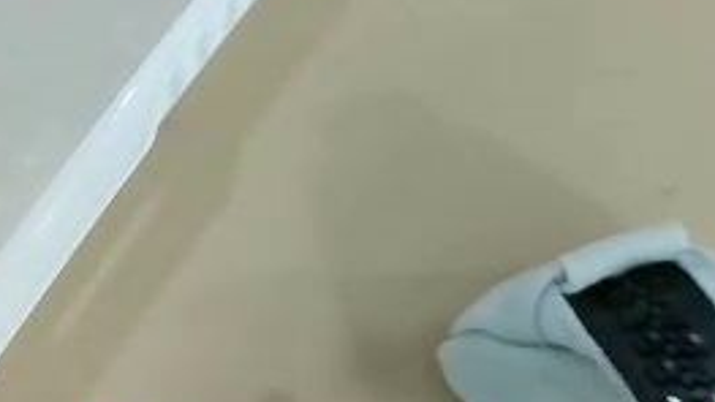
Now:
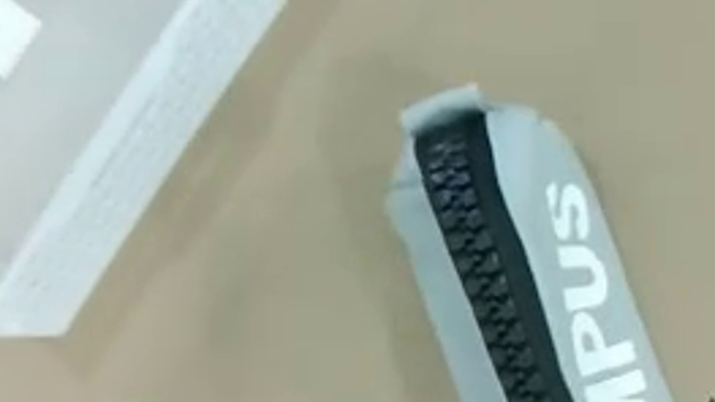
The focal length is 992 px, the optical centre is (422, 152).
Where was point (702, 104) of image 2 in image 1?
out of view
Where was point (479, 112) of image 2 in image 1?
[680, 267]
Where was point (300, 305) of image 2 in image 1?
out of view
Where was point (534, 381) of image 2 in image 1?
out of view
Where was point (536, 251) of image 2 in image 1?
out of view
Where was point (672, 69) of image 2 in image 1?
out of view
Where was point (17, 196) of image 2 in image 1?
out of view
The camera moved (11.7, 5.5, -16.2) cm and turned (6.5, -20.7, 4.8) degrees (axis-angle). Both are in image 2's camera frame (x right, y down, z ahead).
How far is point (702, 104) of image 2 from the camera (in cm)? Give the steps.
Match in image 1: out of view, so can't triangulate
Depth ≈ 39.3 cm
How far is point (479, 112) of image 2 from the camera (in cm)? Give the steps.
Match in image 1: (680, 267)
Lens distortion: too large to triangulate
Depth ≈ 34.3 cm
